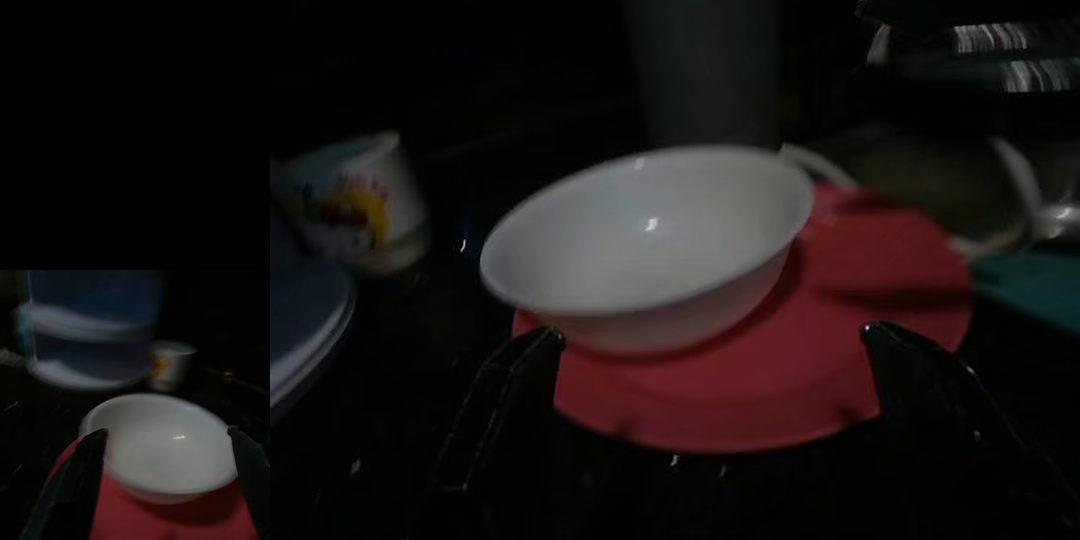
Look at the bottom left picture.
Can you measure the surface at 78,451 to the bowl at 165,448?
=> Approx. 17.2 cm
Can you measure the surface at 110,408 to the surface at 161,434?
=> Approx. 6.4 cm
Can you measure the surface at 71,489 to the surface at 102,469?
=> Approx. 3.0 cm
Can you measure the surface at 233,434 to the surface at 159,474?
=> Approx. 12.5 cm
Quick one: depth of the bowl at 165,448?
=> Approx. 24.4 cm
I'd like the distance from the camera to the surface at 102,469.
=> Approx. 9.7 cm
